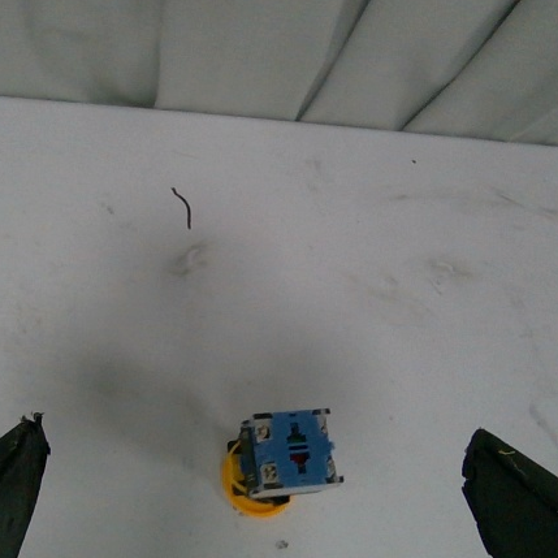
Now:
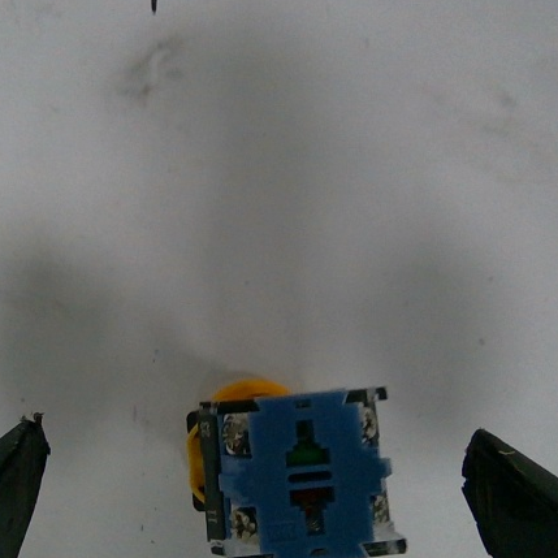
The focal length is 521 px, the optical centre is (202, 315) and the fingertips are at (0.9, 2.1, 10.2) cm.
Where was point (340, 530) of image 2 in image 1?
[313, 471]
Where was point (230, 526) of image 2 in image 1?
[261, 473]
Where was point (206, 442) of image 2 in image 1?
[245, 443]
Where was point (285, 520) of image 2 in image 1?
[288, 467]
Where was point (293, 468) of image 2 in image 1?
[290, 444]
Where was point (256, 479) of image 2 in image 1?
[274, 448]
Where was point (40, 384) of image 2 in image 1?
[125, 443]
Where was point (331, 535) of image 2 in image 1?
[309, 473]
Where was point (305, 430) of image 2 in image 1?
[294, 427]
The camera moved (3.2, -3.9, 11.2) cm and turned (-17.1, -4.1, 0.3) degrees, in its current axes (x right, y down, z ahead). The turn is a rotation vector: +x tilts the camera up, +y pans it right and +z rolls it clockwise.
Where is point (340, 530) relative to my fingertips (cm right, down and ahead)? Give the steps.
Same point in image 1: (313, 471)
Lens distortion: small
Without the rotation = (313, 471) rotated by (17.1, 4.1, -0.3) degrees = (348, 312)
Disparity in y = 312 − 530 = -218 px
Pixels from centre = 312 − 315 = -3 px
Depth = (focal length × move down − pixels from centre × move ahead) ÷ disparity = (521 × (-3.9) − (-3) × 11.2) ÷ (-218) = (-2031.9 − (-33.6)) ÷ (-218) = -1998.3 ÷ (-218) = 9.2 cm
Right of the camera = (x − centre x) × depth ÷ focal length = (340 − 202) × 9.2 ÷ 521 = 2.4 cm
Down from the camera = (y − centre y) × depth ÷ focal length = (530 − 315) × 9.2 ÷ 521 = 3.8 cm
Offset = (right, down, depth) − fingertips = (2.4, 3.8, 9.2) − (0.9, 2.1, 10.2) = (1.5, 1.7, -1.0) cm
If I closed now, would that point be between the fingertips? yes
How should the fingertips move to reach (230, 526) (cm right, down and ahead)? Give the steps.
Same point in image 1: (261, 473)
Lens distortion: small
Without the rotation = (261, 473) rotated by (17.1, 4.1, -0.3) degrees = (296, 313)
Disparity in y = 313 − 526 = -213 px
Pixels from centre = 313 − 315 = -2 px
Depth = (focal length × move down − pixels from centre × move ahead) ÷ disparity = (521 × (-3.9) − (-2) × 11.2) ÷ (-213) = (-2031.9 − (-22.4)) ÷ (-213) = -2009.5 ÷ (-213) = 9.4 cm
Right of the camera = (x − centre x) × depth ÷ focal length = (230 − 202) × 9.4 ÷ 521 = 0.5 cm
Down from the camera = (y − centre y) × depth ÷ focal length = (526 − 315) × 9.4 ÷ 521 = 3.8 cm
Offset = (right, down, depth) − fingertips = (0.5, 3.8, 9.4) − (0.9, 2.1, 10.2) = (-0.4, 1.7, -0.8) cm
If I closed now, would that point be between the fingertips? maybe
